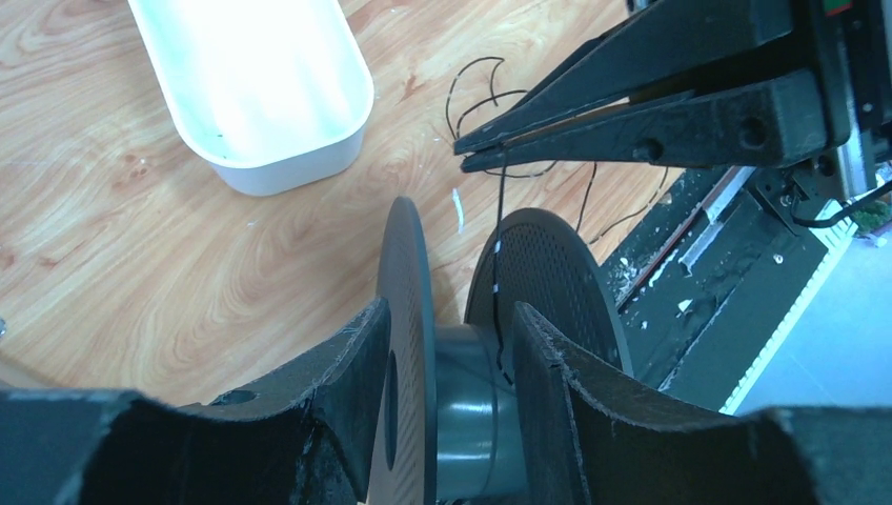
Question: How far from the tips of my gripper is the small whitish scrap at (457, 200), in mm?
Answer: 201 mm

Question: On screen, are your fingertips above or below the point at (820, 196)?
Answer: Below

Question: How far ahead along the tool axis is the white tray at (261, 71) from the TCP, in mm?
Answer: 217 mm

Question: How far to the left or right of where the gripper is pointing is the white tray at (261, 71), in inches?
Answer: Left: 5.3 in

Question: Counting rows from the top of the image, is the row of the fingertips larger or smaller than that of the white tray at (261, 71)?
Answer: Larger

